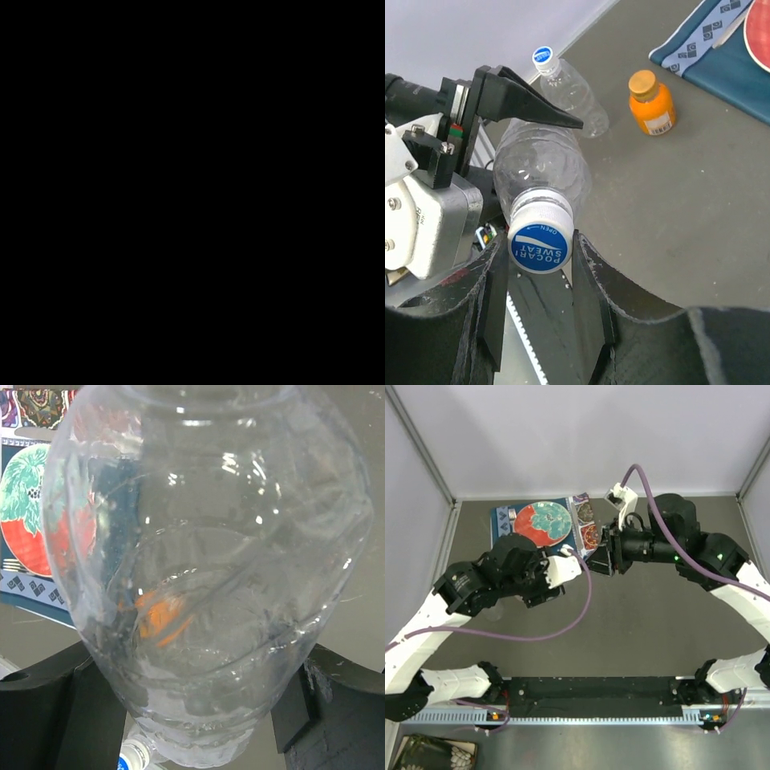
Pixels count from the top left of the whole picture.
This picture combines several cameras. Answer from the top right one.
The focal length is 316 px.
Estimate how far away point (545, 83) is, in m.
0.466
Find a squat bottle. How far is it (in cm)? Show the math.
Pixel: (652, 105)
Edges: (632, 111), (669, 92)
Span in the image = sqrt((669 - 632)^2 + (111 - 92)^2) = 42 px
True span ≈ 6.2 cm
Depth = focal length * true span / span in the image = 316 * 6.2 / 42 = 46.6 cm
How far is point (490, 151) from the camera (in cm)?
70.9
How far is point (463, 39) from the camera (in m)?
0.651
